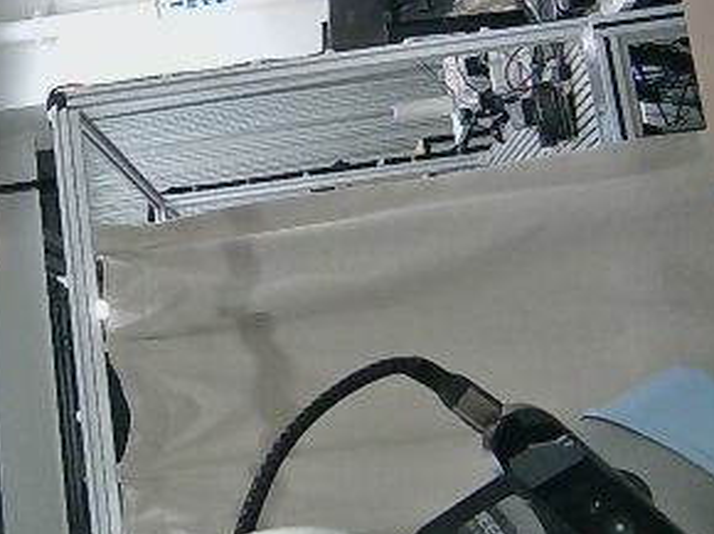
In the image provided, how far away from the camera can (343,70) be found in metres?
2.07

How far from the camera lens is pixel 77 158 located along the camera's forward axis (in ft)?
6.54

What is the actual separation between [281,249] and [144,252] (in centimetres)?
23.8

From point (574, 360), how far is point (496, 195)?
11.66 inches

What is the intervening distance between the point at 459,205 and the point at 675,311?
383 mm

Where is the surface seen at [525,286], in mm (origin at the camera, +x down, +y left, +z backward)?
(31, -273, -1921)

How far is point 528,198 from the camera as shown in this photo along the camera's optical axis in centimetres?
193.1

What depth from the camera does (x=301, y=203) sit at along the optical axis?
194.4 centimetres

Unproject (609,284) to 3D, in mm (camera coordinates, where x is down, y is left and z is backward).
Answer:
(26, -406, -1921)

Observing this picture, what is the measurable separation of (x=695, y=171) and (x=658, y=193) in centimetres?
7.0

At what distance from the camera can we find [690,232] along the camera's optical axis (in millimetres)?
1927

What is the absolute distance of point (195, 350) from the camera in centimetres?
192.2

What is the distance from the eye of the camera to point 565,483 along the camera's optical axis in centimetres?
34.4

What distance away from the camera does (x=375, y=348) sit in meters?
1.92

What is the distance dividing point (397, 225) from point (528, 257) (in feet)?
0.72

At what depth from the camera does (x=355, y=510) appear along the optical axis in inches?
74.47

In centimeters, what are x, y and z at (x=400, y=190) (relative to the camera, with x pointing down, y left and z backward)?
(-13.0, -7.2, -194.9)
